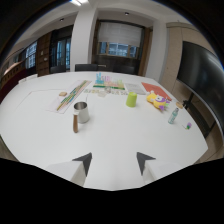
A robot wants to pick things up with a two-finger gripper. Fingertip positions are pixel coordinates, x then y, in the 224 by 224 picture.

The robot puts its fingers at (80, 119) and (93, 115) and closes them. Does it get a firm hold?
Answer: No

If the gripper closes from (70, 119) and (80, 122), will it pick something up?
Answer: Yes

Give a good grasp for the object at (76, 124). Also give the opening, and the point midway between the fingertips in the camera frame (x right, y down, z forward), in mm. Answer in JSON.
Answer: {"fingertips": [[71, 120], [79, 121]], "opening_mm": 41, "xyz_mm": [-159, 37, 359]}

